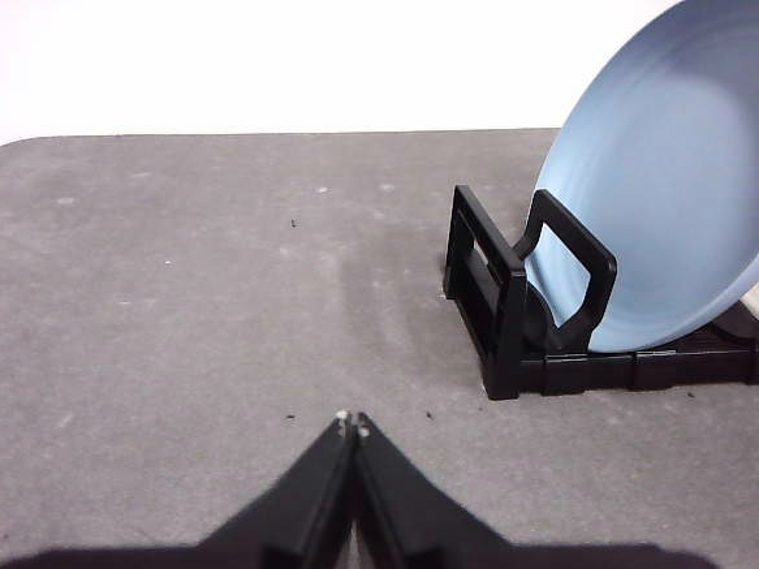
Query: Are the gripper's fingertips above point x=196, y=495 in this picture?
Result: Yes.
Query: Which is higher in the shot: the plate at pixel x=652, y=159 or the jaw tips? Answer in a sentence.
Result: The plate at pixel x=652, y=159 is higher in the shot.
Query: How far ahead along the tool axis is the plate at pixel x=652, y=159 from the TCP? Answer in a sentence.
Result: The plate at pixel x=652, y=159 is 24.5cm ahead.
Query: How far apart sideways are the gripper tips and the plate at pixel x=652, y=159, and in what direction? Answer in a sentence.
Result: It comes to 17.7cm right.
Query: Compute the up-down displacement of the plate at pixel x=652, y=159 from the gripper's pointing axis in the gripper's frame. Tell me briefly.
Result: Estimate: 3.4cm up.
